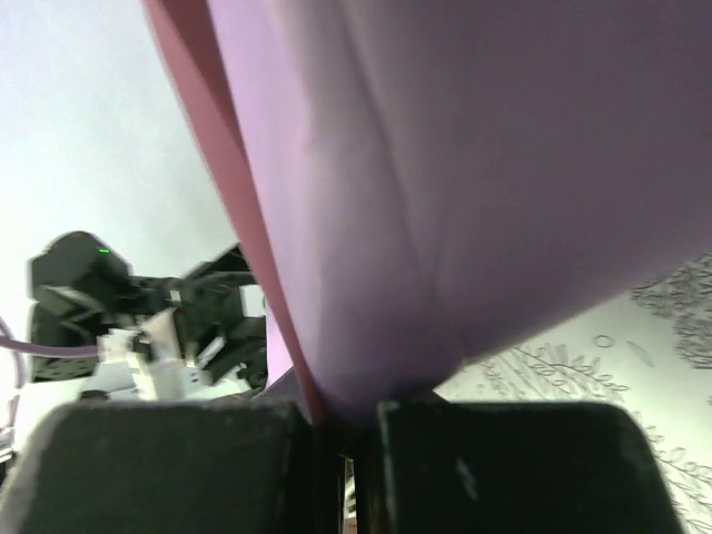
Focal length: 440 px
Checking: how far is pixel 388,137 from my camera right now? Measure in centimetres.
6.0 cm

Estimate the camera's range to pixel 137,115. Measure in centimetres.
71.5 cm

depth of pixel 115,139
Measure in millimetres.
723 mm

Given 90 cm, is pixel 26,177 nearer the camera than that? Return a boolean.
True

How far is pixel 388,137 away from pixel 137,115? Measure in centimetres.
78.4 cm

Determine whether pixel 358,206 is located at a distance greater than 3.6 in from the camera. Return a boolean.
False

